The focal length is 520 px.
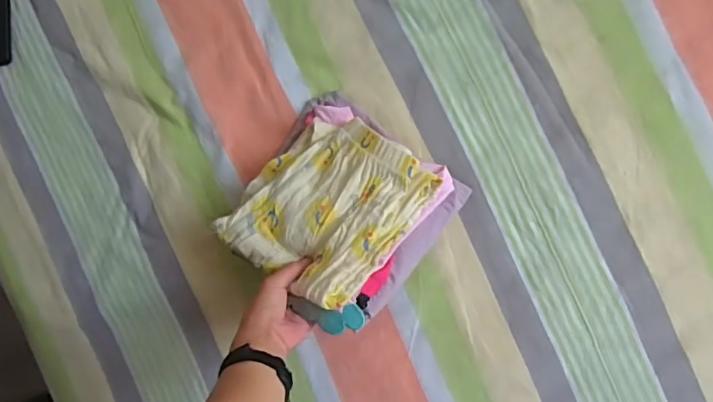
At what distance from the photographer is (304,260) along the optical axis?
2.065 ft

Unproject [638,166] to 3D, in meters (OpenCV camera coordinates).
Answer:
(0.353, -0.041, 0.651)

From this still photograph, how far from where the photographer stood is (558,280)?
2.166 feet

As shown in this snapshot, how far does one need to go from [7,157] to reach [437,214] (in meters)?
0.675

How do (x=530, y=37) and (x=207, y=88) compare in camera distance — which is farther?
(x=207, y=88)

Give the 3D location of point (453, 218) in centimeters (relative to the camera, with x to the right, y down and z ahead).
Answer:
(12.9, 2.5, 69.1)

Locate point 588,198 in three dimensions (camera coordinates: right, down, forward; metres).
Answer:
(0.294, -0.002, 0.658)

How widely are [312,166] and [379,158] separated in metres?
0.091

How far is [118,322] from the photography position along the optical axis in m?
0.775

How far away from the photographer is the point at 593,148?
662 millimetres

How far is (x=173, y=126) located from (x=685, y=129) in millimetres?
685

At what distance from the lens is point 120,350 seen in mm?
770

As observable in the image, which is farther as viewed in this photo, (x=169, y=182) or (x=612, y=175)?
(x=169, y=182)

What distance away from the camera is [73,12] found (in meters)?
0.820

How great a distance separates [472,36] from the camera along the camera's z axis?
0.706 metres

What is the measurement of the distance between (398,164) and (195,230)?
0.330m

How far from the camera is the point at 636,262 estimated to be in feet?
2.104

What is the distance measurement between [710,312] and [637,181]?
0.598ft

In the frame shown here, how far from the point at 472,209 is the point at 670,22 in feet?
1.073

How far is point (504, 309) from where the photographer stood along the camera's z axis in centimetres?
66.8
